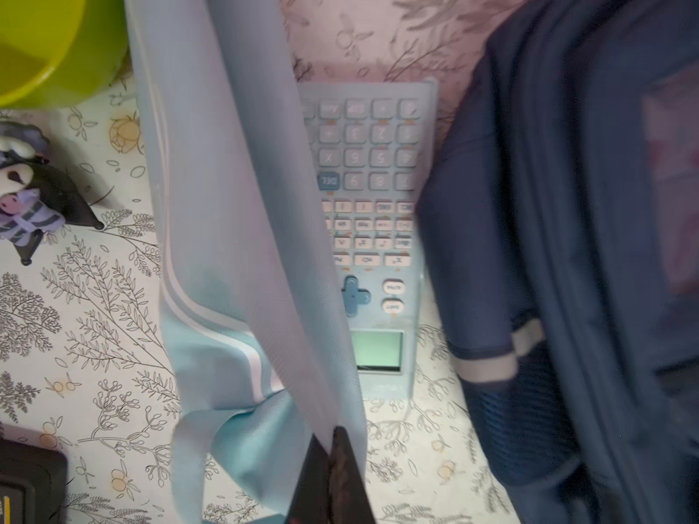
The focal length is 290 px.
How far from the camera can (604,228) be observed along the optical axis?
11.7cm

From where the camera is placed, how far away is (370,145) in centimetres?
16.1

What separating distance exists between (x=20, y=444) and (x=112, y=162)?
20.5cm

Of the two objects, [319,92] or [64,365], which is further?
[64,365]

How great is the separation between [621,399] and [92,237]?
286 millimetres

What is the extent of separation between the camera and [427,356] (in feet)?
0.61

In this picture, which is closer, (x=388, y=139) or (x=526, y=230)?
(x=526, y=230)

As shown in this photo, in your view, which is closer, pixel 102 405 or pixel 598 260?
pixel 598 260

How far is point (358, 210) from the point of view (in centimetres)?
16.5

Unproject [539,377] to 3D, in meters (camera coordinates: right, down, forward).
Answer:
(0.095, 0.054, 0.151)

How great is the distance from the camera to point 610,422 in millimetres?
133

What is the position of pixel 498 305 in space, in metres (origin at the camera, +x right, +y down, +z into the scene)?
(0.065, 0.018, 0.133)

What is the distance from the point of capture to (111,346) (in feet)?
0.60

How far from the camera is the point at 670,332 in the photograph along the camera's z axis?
12.2cm

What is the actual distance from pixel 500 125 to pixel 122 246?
0.21 metres

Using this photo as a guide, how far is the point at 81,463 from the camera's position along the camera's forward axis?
7.69 inches

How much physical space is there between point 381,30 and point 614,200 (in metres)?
0.13

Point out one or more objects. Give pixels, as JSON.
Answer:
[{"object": "cloth", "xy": [214, 227]}]
